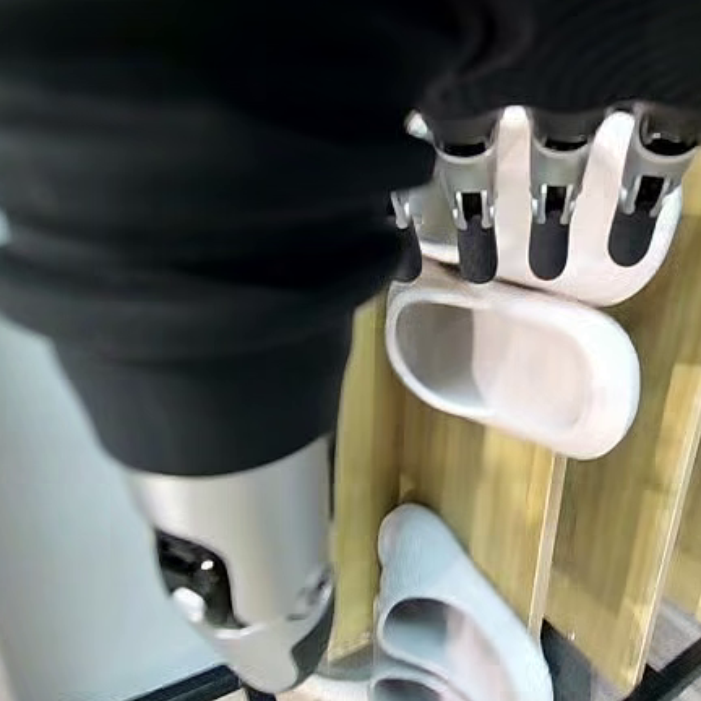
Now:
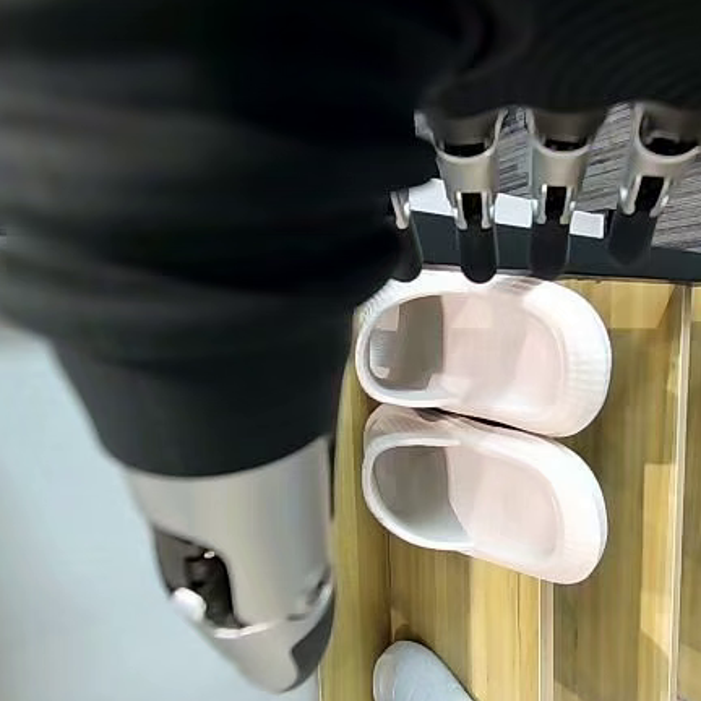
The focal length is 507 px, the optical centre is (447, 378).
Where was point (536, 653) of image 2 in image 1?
[538, 524]
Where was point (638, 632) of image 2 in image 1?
[637, 524]
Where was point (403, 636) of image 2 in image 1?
[410, 499]
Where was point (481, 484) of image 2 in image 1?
[507, 352]
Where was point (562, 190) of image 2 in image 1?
on the gripper
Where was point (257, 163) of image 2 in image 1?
on the gripper
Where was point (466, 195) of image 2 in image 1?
on the gripper
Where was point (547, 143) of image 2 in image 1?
on the gripper
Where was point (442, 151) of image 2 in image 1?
on the gripper
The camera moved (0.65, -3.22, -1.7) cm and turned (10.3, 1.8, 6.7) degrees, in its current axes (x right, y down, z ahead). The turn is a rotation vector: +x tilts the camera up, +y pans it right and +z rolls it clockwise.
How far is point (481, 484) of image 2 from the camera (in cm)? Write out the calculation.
Match in image 1: (507, 352)
Lens distortion: small
Without the rotation = (507, 352) rotated by (-10.3, -1.8, -6.7) degrees = (493, 437)
Parallax in y = 437 - 484 = -47 px
Pixels from centre = 437 - 378 = 59 px
Depth = (focal length × move down - pixels from centre × move ahead) / parallax = (507 × (-3.22) - 59 × (-1.7)) / (-47) = (-1632.54 - (-100.3)) / (-47) = -1532.24 / (-47) = 32.6 cm
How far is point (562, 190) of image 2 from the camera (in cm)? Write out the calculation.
Match in image 1: it moves with the camera, so can't triangulate
Estimated depth ≈ 15.2 cm
